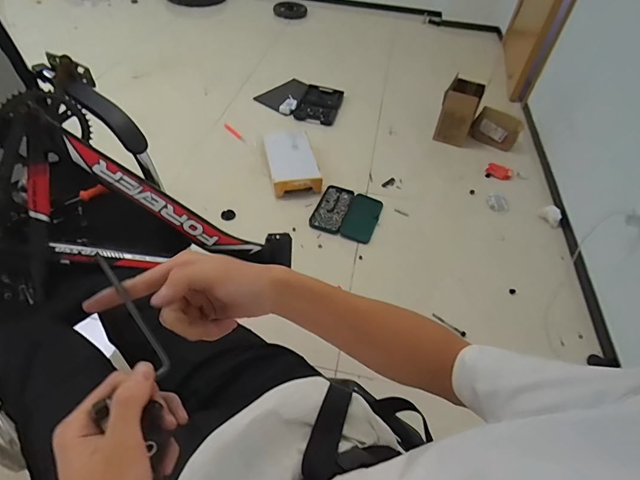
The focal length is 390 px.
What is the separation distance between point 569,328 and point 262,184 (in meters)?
1.193

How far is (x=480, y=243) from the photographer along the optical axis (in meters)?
1.476

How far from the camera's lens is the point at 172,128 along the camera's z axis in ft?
6.206

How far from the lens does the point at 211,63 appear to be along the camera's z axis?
2284 millimetres

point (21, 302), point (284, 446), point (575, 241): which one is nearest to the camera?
point (284, 446)

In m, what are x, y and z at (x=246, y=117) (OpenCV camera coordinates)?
(-0.362, -0.606, 1.898)

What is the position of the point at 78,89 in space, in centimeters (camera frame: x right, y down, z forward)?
(-47.7, -29.7, 75.8)

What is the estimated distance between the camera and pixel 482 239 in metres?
1.491

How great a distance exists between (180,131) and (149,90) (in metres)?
0.413

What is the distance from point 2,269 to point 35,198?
14.8 centimetres

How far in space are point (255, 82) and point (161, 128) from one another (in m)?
0.594

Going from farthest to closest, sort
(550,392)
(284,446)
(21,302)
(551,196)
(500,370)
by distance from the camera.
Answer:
1. (551,196)
2. (21,302)
3. (284,446)
4. (500,370)
5. (550,392)

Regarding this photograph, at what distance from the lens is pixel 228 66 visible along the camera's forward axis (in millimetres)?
2258

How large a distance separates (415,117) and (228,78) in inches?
42.09

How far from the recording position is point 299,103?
1.951 metres

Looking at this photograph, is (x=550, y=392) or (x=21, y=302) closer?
(x=550, y=392)

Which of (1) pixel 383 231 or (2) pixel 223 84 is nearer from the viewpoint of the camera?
(1) pixel 383 231

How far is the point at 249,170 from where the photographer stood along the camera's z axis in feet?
5.350

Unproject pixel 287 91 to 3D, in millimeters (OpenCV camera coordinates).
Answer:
(-172, -774, 2017)

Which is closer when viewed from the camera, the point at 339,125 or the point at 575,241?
the point at 575,241

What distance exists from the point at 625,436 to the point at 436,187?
1.476 m

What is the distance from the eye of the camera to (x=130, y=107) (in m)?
1.978

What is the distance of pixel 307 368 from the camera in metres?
0.542
